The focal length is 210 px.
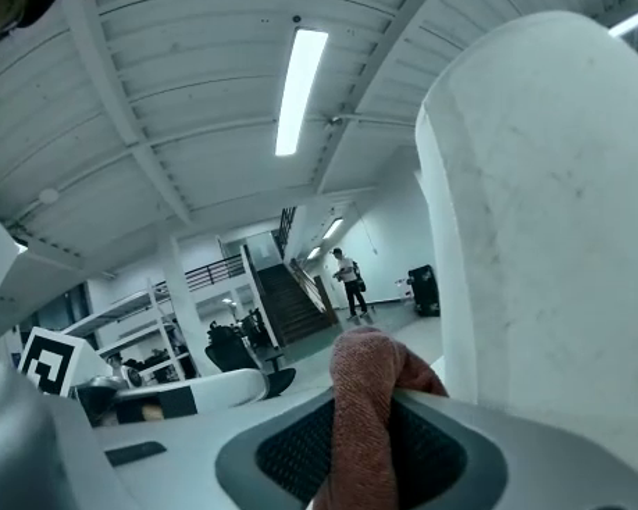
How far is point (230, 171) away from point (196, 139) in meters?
0.665

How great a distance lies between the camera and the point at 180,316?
2.528m

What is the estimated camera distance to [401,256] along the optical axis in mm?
3667

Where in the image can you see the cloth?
[362, 471]

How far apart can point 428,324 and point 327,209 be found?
3.086 meters

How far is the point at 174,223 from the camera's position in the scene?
2880 mm

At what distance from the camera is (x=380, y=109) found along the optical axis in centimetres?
224.1

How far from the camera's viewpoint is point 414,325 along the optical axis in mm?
3005

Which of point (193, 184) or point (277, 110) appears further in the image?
point (193, 184)

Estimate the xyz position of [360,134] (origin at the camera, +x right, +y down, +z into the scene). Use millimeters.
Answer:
(485, -1596, 2594)

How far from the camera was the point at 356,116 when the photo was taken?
6.558 feet

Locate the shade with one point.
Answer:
(598, 257)

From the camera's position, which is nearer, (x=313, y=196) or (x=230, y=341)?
(x=230, y=341)

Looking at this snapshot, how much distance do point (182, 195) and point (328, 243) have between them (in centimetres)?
343.3

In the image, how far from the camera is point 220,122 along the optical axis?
73.38 inches

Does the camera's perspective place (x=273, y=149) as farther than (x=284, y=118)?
Yes

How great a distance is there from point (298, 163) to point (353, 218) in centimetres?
225.5

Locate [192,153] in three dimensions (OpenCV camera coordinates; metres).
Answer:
(-1.345, -1.078, 2.082)

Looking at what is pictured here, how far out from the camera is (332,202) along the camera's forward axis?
4.351 meters
